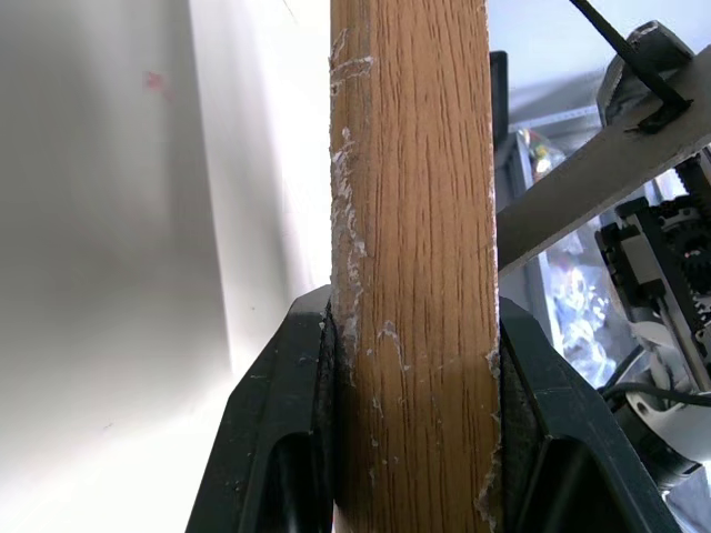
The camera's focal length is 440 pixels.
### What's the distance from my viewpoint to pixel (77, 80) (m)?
0.109 m from the camera.

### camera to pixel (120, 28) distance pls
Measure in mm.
Close to 128 mm.

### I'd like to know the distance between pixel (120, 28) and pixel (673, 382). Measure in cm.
They're about 32.7 cm apart.

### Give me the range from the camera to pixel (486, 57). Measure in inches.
Somewhere near 2.9 in.

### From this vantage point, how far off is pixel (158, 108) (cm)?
I'd say 14.0 cm.

